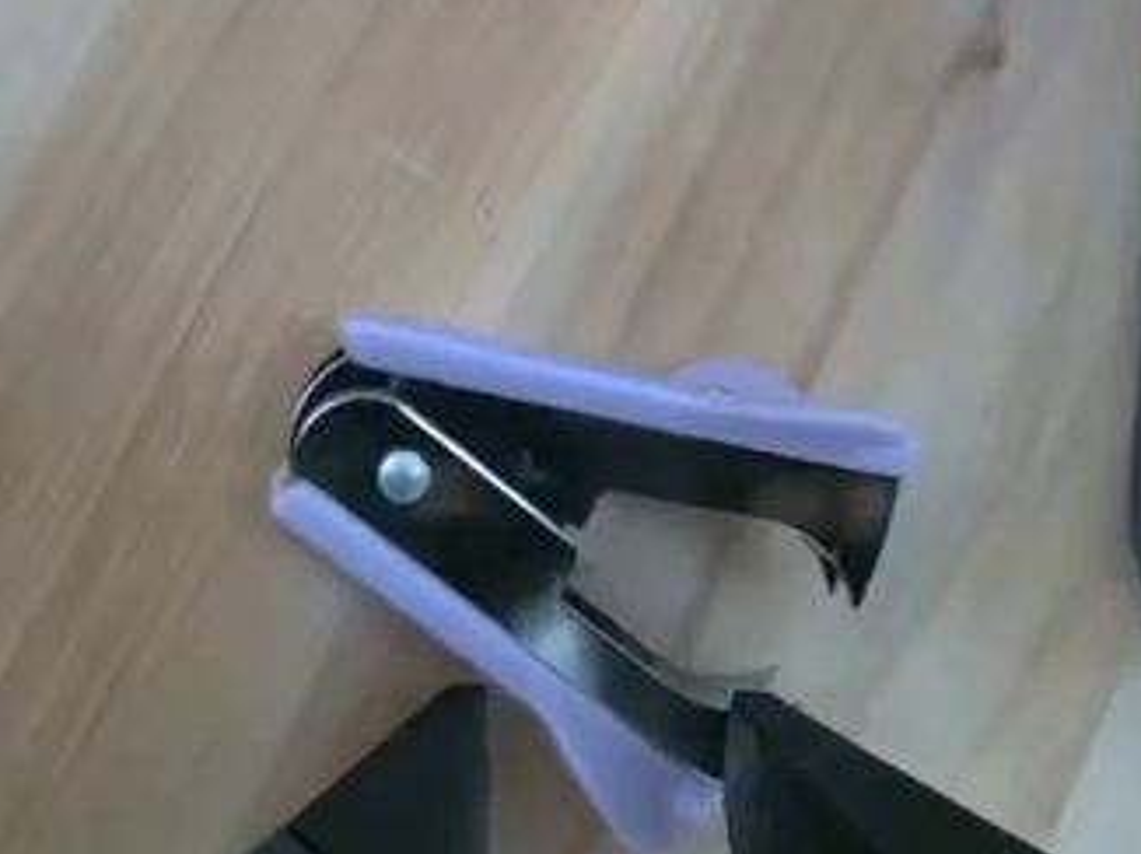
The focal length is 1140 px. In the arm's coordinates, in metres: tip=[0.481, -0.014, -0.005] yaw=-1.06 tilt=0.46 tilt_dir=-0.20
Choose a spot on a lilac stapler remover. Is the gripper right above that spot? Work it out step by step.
Lilac stapler remover: at (467, 442)
Where the gripper would land: (609, 735)
Gap right in the picture: about -0.013 m
Gap up in the picture: about 0.027 m
Picture right, in the arm's axes = (cos(yaw), sin(yaw)) = (cos(-1.06), sin(-1.06)) = (0.489, -0.872)
Picture up, in the arm's axes = (-sin(yaw), cos(yaw)) = (0.872, 0.489)
Move = gap right * picture right + gap up * picture up = -0.013 * (0.489, -0.872) + 0.027 * (0.872, 0.489) = (0.017, 0.025) m
Goal = tip + move = (0.481, -0.014) + (0.017, 0.025) = (0.498, 0.011) m
Distance to move = sqrt(0.017^2 + 0.025^2) = 0.030 m
Lined up (within 0.02 m)? 0.030 >= 0.02, so no
